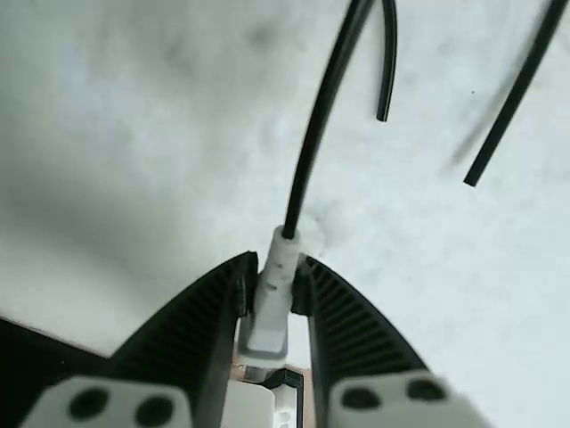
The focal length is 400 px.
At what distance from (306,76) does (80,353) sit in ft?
0.659

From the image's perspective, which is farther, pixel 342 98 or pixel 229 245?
pixel 229 245

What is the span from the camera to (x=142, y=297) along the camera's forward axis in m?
0.212

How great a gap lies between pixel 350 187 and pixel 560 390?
0.189m

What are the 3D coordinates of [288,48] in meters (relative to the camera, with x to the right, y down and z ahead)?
(0.003, -0.057, 0.145)

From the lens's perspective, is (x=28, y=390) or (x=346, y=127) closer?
(x=346, y=127)

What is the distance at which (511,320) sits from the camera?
210 millimetres

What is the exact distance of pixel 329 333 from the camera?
0.097 meters

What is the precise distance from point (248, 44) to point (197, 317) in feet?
0.318

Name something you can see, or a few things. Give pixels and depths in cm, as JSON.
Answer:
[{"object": "white plug", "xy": [265, 317], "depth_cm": 12.8}]

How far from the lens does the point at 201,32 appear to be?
0.470 feet

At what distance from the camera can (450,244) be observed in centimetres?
18.7

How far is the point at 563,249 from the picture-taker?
18.5 centimetres

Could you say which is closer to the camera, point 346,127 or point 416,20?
point 416,20

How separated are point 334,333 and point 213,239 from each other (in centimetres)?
10.5

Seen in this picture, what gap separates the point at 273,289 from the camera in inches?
4.92

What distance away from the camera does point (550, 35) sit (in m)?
0.138

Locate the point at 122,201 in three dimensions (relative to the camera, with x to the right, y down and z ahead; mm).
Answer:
(-71, -3, 182)
